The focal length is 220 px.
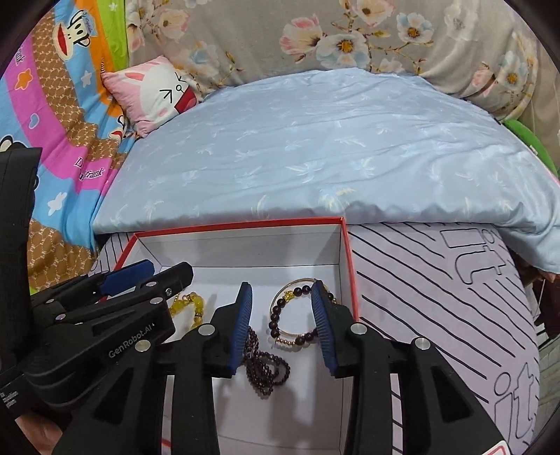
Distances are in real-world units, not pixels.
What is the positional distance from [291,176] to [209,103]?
668mm

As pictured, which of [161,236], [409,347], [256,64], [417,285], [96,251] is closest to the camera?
[409,347]

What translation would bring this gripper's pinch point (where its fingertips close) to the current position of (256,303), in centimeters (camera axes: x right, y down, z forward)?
(-2.5, 2.9, 7.1)

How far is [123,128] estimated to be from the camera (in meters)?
0.518

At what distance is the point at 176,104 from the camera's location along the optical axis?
67.4 cm

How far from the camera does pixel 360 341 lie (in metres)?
0.066

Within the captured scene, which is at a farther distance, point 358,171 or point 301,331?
point 358,171

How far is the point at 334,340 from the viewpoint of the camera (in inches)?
2.73

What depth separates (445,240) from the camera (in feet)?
0.660

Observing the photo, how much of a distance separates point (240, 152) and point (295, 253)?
227 millimetres

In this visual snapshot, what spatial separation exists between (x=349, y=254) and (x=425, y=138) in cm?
33.1

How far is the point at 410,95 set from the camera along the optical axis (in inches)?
20.23

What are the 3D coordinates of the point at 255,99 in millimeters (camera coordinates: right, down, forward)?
(-83, -442, 604)

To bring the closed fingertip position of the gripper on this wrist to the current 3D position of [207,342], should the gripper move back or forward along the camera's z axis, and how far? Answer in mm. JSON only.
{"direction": "back", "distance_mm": 61}

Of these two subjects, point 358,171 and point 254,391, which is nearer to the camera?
point 254,391

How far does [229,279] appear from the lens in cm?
22.4

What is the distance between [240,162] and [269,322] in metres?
0.239

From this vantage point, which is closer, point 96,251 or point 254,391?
point 254,391

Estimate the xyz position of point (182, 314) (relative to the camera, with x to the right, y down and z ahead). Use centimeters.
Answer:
(-10.4, 8.3, 20.2)

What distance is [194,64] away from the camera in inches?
26.91

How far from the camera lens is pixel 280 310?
189mm

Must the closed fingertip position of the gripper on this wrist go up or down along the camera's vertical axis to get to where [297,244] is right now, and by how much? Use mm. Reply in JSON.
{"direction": "up", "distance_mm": 29}

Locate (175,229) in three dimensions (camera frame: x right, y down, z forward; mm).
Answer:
(-105, -6, 199)

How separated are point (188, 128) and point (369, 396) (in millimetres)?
650

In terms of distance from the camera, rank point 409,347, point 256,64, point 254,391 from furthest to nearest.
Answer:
1. point 256,64
2. point 254,391
3. point 409,347

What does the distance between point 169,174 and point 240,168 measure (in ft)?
0.483

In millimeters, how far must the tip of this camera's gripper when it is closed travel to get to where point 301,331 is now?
66
